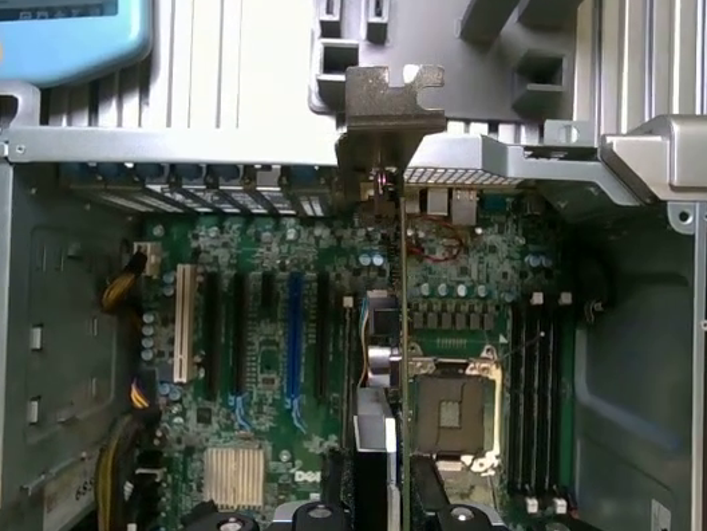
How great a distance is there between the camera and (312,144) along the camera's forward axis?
0.24 meters

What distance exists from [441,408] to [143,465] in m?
0.22

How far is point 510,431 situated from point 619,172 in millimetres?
212

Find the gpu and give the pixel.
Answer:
[394, 279]

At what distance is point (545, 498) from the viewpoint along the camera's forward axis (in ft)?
1.24

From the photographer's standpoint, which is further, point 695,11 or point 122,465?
point 695,11

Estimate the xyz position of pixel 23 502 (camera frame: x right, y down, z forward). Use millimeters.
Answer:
(-168, 121, 259)

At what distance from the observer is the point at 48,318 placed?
11.02 inches

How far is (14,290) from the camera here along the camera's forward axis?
248 millimetres

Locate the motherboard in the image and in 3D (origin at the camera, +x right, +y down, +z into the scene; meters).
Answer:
[257,345], at (-0.071, 0.059, 0.390)

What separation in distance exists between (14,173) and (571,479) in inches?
15.94

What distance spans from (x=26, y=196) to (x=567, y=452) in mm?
387

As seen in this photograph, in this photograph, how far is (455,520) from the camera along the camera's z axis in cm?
9.5

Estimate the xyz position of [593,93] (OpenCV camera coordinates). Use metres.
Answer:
(0.190, -0.136, 0.421)

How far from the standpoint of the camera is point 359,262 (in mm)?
394

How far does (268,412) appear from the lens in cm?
38.7

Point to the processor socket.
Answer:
[450, 406]

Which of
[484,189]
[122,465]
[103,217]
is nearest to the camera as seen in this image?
[122,465]

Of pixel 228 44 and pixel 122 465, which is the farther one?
pixel 228 44

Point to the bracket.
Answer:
[391, 97]

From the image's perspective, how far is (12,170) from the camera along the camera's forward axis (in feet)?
0.80
